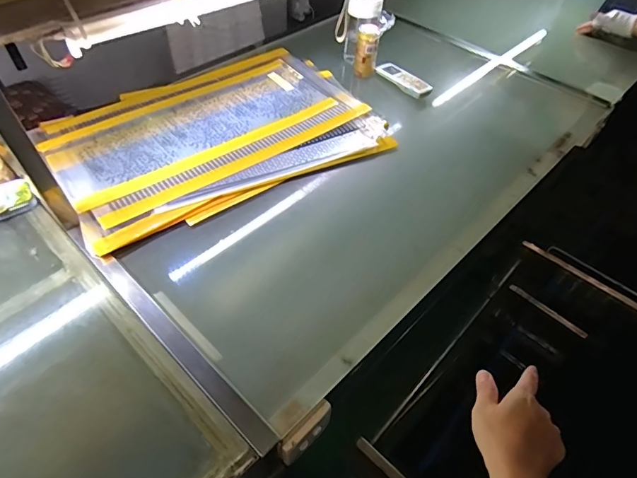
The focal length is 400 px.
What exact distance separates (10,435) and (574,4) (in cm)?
227.9

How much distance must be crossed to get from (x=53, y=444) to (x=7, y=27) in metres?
0.501

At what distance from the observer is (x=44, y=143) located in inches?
30.79

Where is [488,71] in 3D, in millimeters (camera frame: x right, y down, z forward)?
(661, -644, 1647)

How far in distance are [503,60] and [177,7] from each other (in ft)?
5.001

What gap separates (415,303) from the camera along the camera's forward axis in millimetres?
619

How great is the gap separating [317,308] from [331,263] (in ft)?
0.331

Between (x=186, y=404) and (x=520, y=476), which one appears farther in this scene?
(x=186, y=404)

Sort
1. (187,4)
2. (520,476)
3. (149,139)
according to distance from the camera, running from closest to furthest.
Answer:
(520,476)
(187,4)
(149,139)

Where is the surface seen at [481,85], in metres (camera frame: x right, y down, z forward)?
(0.608, -0.565, 1.568)

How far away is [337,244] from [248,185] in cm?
19.5

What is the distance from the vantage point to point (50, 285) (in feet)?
1.950

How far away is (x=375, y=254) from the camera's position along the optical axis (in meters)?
0.707

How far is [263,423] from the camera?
0.491 meters

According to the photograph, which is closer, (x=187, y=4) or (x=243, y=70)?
(x=187, y=4)

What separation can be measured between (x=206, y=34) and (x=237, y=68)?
69.9 cm

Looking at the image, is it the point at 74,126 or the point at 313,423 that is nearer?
the point at 313,423

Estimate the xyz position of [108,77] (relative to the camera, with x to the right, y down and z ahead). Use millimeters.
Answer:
(-831, -631, 1648)

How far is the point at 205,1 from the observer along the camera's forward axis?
2.145 feet

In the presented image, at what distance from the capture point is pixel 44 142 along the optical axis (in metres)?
0.783

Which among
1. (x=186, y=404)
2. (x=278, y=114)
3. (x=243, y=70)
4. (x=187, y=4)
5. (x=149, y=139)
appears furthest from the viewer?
(x=243, y=70)

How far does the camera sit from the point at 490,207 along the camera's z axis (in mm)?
755

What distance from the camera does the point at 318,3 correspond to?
85.84 inches
